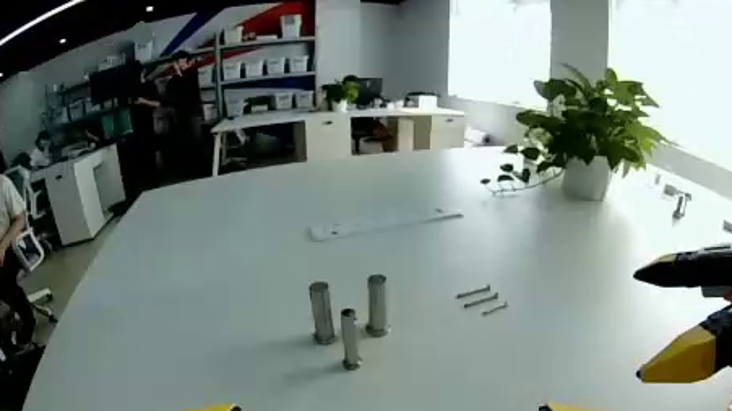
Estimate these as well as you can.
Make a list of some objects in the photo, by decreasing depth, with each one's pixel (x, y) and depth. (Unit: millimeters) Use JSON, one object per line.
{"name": "white storage bin", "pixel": [297, 64], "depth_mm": 4867}
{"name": "white storage bin", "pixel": [291, 25], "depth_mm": 4518}
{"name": "white office desk", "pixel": [318, 135], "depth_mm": 2890}
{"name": "potted green plant", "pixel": [588, 130], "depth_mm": 691}
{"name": "metal cylinder", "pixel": [377, 315], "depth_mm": 374}
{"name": "metal cylinder", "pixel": [351, 359], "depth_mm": 337}

